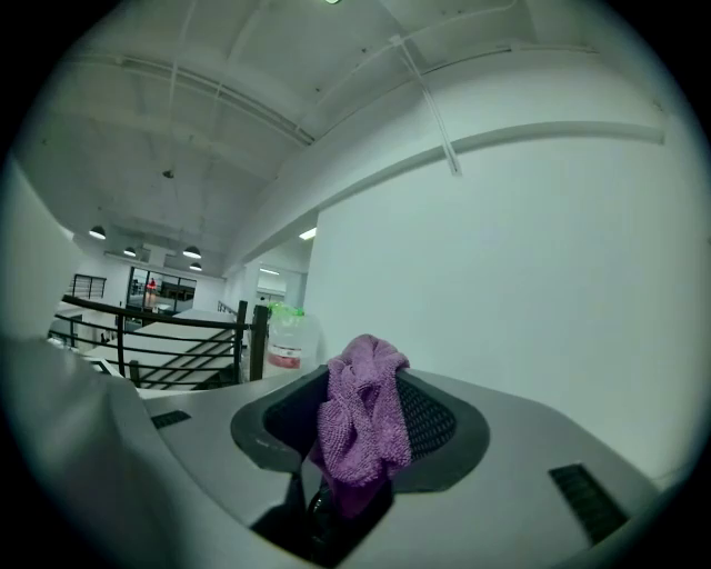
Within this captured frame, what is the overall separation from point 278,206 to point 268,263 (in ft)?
8.403

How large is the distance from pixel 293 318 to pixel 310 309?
1.009 feet

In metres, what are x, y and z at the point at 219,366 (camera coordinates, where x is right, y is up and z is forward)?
(-2.340, -1.332, 2.155)

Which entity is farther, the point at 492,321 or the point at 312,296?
the point at 312,296

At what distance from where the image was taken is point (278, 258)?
414.2 cm

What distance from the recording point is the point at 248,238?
2.852 m

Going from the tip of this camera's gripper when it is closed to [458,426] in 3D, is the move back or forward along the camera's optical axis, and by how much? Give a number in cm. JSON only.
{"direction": "back", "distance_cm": 6.2}

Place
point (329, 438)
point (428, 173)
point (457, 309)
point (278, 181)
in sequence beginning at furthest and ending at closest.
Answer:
1. point (278, 181)
2. point (428, 173)
3. point (457, 309)
4. point (329, 438)

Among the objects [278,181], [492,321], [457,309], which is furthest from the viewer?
[278,181]

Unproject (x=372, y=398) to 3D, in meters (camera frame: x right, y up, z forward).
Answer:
(0.008, -0.070, 0.093)

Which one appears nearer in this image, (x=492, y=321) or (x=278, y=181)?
(x=492, y=321)

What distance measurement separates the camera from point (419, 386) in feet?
0.251

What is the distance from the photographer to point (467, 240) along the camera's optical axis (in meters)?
0.546

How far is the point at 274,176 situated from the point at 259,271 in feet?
8.059

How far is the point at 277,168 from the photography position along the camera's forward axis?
2.372m

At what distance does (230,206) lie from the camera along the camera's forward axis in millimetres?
3059

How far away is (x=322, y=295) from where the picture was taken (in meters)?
1.032

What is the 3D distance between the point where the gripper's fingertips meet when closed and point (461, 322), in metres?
0.549

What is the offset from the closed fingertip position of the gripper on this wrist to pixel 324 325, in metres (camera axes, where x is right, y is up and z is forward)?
(-0.198, -0.176, 0.860)

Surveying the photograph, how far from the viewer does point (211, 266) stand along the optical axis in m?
3.911

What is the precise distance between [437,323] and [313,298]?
30.86 inches

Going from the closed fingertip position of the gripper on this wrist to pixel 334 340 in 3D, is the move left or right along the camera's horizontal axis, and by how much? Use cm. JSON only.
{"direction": "left", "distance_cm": 12.9}

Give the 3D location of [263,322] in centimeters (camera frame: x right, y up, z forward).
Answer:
(-126.0, -47.9, 200.5)

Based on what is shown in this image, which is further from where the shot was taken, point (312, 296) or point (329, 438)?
point (312, 296)

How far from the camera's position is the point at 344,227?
1013 millimetres

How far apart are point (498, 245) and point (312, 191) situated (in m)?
1.439

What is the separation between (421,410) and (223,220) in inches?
199.64
